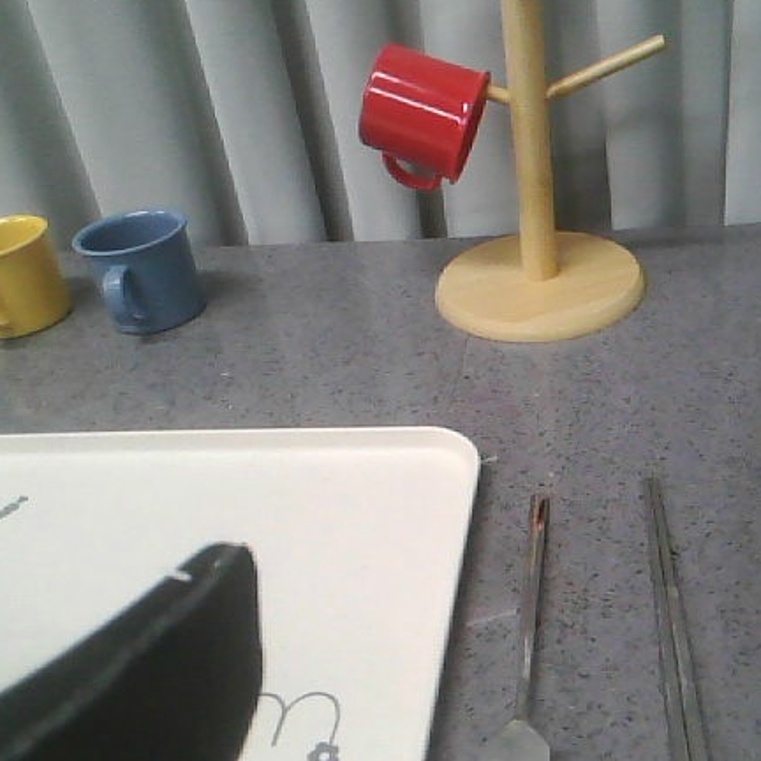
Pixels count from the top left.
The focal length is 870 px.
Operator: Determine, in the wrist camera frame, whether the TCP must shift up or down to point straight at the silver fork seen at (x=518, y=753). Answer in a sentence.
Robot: Move down in the image.
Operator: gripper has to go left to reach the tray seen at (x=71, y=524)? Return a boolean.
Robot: True
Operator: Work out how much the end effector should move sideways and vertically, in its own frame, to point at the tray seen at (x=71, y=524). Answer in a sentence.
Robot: It's 0.227 meters to the left and 0.160 meters down.
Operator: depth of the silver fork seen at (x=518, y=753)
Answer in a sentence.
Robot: Its depth is about 0.321 meters.
